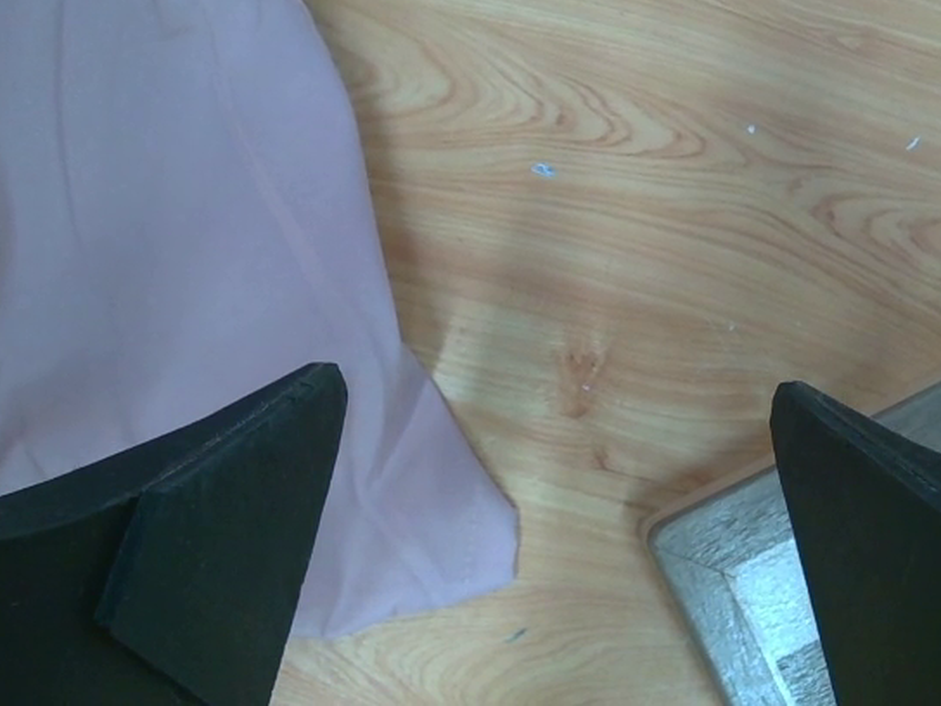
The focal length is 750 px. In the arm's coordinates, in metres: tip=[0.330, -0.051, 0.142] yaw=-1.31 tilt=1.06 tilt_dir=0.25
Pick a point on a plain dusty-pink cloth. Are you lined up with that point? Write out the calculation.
Plain dusty-pink cloth: pixel (99, 255)
Going straight down, the gripper lands at: (548, 412)
Error right in the image ~ -0.132 m
Error up in the image ~ 0.039 m
Image right, in the arm's axes = (cos(yaw), sin(yaw)) = (cos(-1.31), sin(-1.31)) = (0.258, -0.966)
Image up, in the arm's axes = (-sin(yaw), cos(yaw)) = (0.966, 0.258)
Move = error right * image right + error up * image up = -0.132 * (0.258, -0.966) + 0.039 * (0.966, 0.258) = (0.004, 0.138) m
New position = tip + move = (0.330, -0.051) + (0.004, 0.138) = (0.334, 0.087) m
Length of the move = sqrt(0.004**2 + 0.138**2) = 0.138 m
Lined up (within 0.02 m)? 0.138 >= 0.02, so no
